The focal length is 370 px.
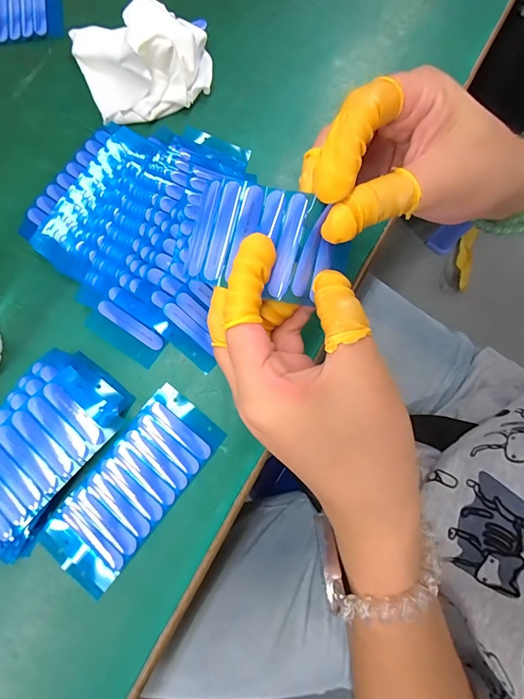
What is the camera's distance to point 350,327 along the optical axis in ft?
0.546

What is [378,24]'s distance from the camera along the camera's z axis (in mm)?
305

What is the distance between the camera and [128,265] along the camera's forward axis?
24.2 cm

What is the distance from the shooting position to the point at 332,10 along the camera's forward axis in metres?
0.304

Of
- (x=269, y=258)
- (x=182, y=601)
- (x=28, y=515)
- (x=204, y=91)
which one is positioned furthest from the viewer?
(x=204, y=91)

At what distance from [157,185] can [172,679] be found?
41.2 cm

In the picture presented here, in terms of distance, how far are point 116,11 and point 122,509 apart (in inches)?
15.85

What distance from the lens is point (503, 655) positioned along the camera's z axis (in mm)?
217

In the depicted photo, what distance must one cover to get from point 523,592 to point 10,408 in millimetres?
318

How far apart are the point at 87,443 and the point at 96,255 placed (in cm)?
12.4

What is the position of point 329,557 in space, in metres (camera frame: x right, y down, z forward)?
(0.032, 0.101, 0.203)

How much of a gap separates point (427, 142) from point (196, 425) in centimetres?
21.1

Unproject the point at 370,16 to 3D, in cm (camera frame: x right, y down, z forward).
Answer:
(9.8, -30.6, 30.7)

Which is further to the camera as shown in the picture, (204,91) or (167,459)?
(204,91)

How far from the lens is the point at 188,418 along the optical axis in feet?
0.836

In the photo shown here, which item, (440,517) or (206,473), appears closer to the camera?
(206,473)

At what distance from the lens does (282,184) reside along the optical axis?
0.283 meters

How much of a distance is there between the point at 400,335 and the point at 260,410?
281 mm

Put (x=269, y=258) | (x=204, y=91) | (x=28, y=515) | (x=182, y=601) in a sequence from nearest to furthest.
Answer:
(x=269, y=258)
(x=28, y=515)
(x=182, y=601)
(x=204, y=91)

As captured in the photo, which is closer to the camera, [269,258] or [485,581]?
[269,258]

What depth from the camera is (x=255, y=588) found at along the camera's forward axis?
1.264 ft

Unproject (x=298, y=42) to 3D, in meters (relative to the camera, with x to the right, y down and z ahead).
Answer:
(0.032, -0.275, 0.297)

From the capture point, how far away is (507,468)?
0.901 ft
